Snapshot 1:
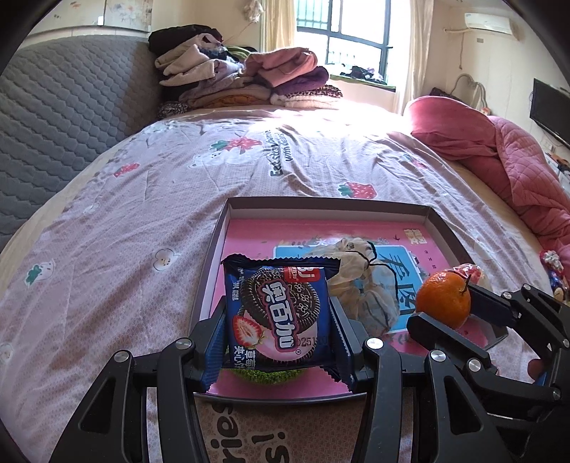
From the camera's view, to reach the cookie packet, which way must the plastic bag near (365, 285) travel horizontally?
left
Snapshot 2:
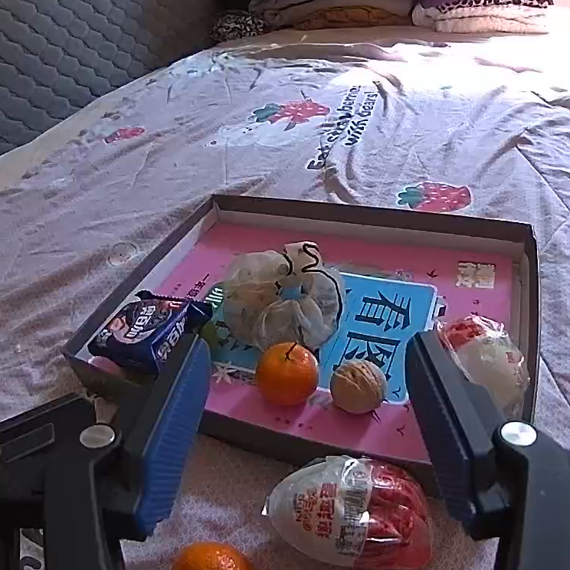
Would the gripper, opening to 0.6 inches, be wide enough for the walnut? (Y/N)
N
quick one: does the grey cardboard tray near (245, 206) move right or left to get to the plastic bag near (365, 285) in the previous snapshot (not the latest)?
right
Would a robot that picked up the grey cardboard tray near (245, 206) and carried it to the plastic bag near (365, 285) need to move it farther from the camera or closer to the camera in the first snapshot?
closer
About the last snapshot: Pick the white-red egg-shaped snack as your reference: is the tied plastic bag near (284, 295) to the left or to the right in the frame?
left
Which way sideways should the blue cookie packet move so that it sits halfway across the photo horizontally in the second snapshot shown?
right
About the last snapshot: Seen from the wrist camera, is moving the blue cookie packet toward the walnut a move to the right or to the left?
right
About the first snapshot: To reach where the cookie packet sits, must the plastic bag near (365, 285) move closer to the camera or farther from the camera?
closer
